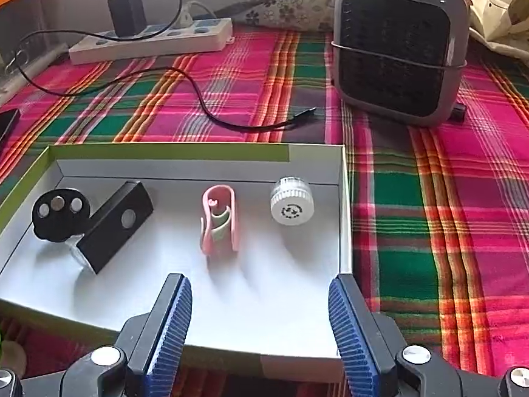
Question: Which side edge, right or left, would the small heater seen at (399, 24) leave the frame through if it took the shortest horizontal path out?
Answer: Right.

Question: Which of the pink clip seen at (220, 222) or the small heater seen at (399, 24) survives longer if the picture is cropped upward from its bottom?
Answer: The small heater.

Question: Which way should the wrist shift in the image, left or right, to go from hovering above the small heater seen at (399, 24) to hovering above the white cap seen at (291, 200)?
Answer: Left.

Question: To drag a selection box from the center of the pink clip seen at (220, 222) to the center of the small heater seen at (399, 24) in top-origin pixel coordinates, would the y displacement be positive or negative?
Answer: Negative.

